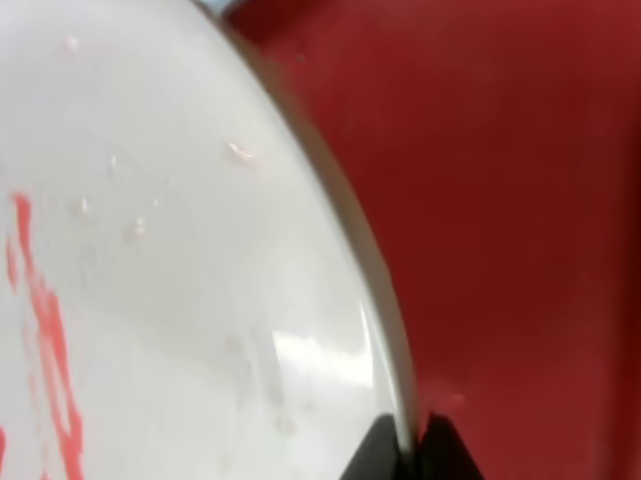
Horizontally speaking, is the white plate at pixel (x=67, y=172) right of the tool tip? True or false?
false

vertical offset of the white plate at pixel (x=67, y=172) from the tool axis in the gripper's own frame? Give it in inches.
Move 1 inch up.

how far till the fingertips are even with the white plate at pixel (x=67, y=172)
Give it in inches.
Around 2 inches to go.

